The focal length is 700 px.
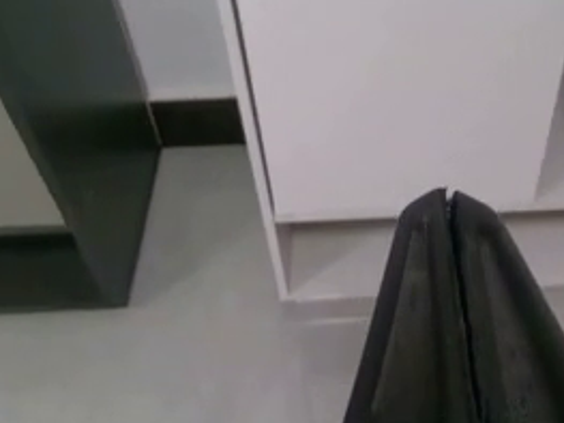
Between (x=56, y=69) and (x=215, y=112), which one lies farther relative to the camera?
(x=215, y=112)

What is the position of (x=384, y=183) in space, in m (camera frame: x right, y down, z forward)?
(0.085, -0.022, 0.564)

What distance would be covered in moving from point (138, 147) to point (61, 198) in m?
0.197

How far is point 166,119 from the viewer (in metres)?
0.827

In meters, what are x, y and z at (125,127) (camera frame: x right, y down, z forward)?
(-0.153, -0.083, 0.741)

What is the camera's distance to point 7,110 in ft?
1.717

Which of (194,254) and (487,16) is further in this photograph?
(194,254)

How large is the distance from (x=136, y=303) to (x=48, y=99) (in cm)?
22.9

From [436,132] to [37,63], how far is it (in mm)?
301

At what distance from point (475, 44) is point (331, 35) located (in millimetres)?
97

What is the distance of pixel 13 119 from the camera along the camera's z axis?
0.530 metres

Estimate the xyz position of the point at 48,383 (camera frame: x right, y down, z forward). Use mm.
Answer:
(-208, 156, 662)

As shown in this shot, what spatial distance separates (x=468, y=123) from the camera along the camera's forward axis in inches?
20.18

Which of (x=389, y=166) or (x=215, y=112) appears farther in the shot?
(x=215, y=112)

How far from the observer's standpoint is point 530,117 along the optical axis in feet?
1.661

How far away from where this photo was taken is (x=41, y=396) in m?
0.655

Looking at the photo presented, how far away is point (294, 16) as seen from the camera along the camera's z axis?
0.455 metres

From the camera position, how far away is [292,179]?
563mm

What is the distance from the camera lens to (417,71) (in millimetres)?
481

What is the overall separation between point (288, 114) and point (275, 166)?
0.053m

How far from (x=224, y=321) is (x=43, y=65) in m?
0.276
